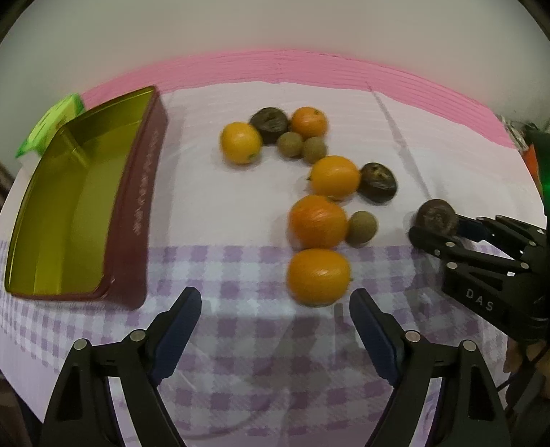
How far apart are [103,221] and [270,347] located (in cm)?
18.4

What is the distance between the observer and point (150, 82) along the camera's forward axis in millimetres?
300

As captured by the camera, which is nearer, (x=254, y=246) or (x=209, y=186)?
(x=254, y=246)

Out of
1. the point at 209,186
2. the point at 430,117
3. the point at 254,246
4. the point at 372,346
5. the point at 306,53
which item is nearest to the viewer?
the point at 372,346

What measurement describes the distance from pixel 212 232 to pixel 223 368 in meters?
0.10

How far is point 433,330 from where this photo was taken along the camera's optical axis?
127mm

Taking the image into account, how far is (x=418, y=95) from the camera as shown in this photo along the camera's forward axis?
306mm

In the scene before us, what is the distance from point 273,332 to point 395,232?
127mm

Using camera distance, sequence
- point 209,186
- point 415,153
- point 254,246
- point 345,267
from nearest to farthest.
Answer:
1. point 345,267
2. point 254,246
3. point 209,186
4. point 415,153

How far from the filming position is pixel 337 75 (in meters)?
0.30

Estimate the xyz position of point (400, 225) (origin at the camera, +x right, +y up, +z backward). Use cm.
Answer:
(11.0, -0.1, -17.3)

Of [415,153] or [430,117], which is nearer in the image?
[415,153]

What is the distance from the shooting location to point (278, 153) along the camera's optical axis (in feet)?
0.68

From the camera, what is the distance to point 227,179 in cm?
18.9

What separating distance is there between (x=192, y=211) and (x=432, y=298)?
0.688 ft

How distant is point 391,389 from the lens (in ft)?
0.35

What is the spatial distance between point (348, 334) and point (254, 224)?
0.10 meters

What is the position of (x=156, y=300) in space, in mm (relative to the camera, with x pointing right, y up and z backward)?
(-86, -55, -137)

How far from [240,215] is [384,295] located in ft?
0.41

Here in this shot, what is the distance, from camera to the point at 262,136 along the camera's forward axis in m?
0.20

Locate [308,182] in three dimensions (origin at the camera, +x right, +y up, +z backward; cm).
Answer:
(2.9, 3.6, -19.1)

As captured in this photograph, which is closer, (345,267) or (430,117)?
(345,267)

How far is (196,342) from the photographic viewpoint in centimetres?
12.4
